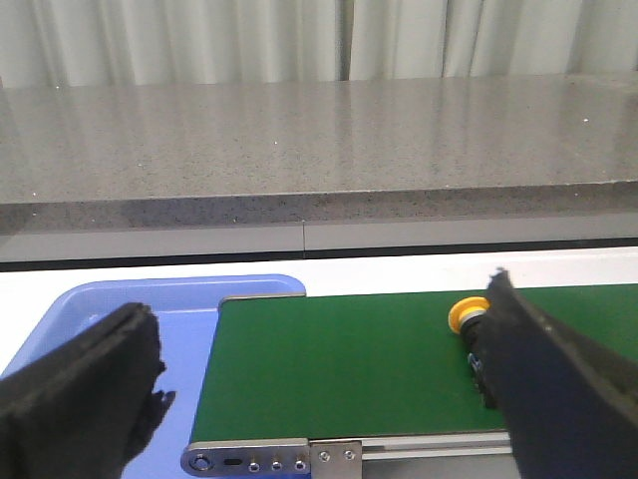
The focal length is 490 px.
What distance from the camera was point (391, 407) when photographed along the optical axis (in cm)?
33.8

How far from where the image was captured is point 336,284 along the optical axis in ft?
1.90

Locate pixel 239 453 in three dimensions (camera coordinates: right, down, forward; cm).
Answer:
(-5.1, 15.0, 31.3)

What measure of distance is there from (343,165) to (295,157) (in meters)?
0.08

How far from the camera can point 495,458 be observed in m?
0.33

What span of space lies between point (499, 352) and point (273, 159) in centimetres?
61.4

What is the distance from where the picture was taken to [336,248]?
632 mm

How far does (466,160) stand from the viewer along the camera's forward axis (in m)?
0.65

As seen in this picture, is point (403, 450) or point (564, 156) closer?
point (403, 450)

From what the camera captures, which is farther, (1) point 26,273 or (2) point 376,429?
(1) point 26,273

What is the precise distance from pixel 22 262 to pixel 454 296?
1.750 feet

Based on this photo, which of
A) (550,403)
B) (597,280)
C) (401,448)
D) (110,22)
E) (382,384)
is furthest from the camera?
(110,22)

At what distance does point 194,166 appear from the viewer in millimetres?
680

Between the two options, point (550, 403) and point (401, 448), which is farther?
point (401, 448)

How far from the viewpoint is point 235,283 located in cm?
53.8

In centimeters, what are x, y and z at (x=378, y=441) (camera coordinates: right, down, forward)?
(3.8, 14.4, 31.7)

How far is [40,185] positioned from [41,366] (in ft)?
2.10

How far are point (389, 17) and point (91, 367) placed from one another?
117.6 centimetres

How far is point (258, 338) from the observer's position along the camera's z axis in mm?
405

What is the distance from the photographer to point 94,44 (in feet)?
3.53

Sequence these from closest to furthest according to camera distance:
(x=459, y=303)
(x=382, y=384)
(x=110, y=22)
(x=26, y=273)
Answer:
(x=382, y=384) < (x=459, y=303) < (x=26, y=273) < (x=110, y=22)

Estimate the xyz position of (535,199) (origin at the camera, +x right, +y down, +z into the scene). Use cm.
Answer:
(25.8, -2.2, 58.7)

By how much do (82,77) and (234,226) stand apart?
713 millimetres
